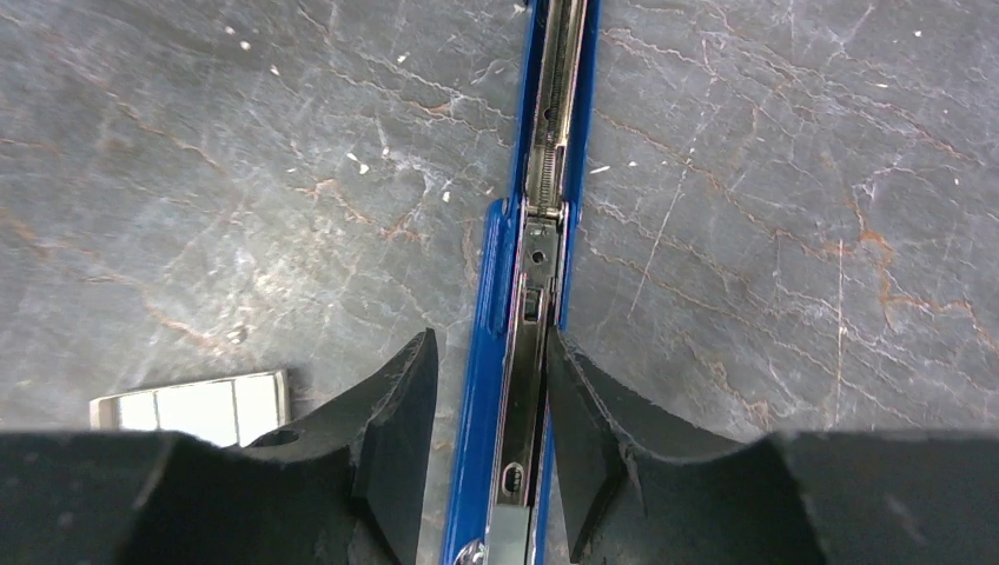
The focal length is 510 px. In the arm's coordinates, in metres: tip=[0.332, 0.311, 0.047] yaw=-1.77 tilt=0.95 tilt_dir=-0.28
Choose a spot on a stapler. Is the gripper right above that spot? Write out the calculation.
Stapler: at (522, 294)
Going straight down, the gripper lands at: (483, 337)
Gap right in the picture ~ 0.011 m
Gap up in the picture ~ 0.015 m
Picture right, in the arm's axes = (cos(yaw), sin(yaw)) = (cos(-1.77), sin(-1.77)) = (-0.198, -0.980)
Picture up, in the arm's axes = (-sin(yaw), cos(yaw)) = (0.980, -0.198)
Move = gap right * picture right + gap up * picture up = 0.011 * (-0.198, -0.980) + 0.015 * (0.980, -0.198) = (0.013, -0.014) m
New position = tip + move = (0.332, 0.311) + (0.013, -0.014) = (0.345, 0.297) m
Length of the move = sqrt(0.013**2 + (-0.014)**2) = 0.019 m
Lined up (within 0.02 m)? 0.019 < 0.02, so yes
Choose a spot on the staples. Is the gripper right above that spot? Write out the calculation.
Staples: at (189, 406)
Going straight down, the gripper lands at: (483, 337)
Gap right in the picture ~ -0.096 m
Gap up in the picture ~ -0.023 m
Picture right, in the arm's axes = (cos(yaw), sin(yaw)) = (cos(-1.77), sin(-1.77)) = (-0.198, -0.980)
Picture up, in the arm's axes = (-sin(yaw), cos(yaw)) = (0.980, -0.198)
Move = gap right * picture right + gap up * picture up = -0.096 * (-0.198, -0.980) + (-0.023) * (0.980, -0.198) = (-0.004, 0.099) m
New position = tip + move = (0.332, 0.311) + (-0.004, 0.099) = (0.328, 0.410) m
Length of the move = sqrt((-0.004)**2 + 0.099**2) = 0.099 m
Lined up (within 0.02 m)? 0.099 >= 0.02, so no
